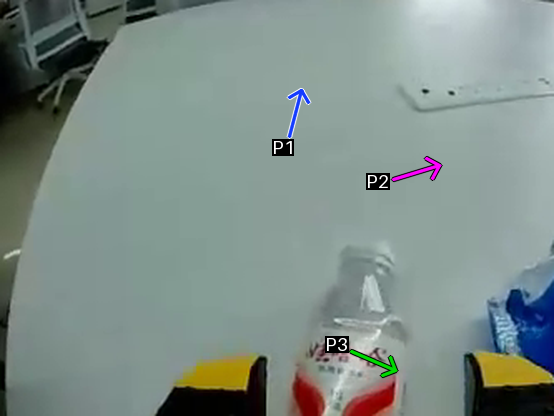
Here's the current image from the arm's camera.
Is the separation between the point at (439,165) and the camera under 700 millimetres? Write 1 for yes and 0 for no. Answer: 1
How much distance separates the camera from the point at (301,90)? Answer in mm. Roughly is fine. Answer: 401 millimetres
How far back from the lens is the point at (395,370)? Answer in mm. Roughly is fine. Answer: 136 millimetres
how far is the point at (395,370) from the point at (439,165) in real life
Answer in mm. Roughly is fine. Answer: 214 millimetres
